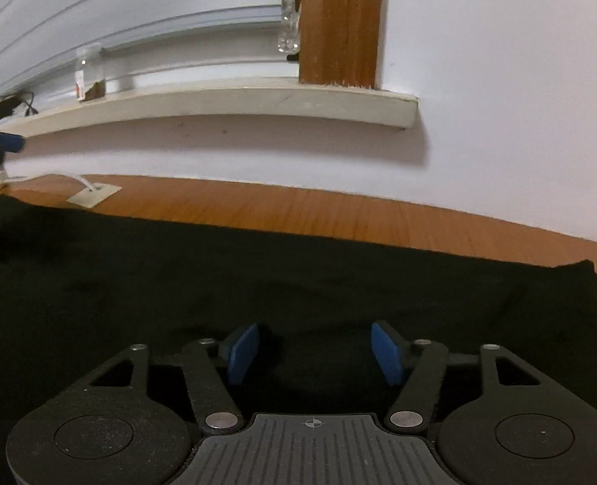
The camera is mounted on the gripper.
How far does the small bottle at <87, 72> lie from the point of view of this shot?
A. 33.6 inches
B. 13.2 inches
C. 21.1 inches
B. 13.2 inches
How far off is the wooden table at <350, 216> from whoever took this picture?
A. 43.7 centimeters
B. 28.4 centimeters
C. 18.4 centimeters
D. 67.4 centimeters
B. 28.4 centimeters
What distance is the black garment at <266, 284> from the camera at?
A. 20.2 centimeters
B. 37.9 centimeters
A. 20.2 centimeters
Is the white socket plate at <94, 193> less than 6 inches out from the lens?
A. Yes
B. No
B. No
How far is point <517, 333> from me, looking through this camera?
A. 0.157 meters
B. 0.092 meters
A. 0.157 meters
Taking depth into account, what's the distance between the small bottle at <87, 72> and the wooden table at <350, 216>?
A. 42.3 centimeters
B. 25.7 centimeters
A. 42.3 centimeters
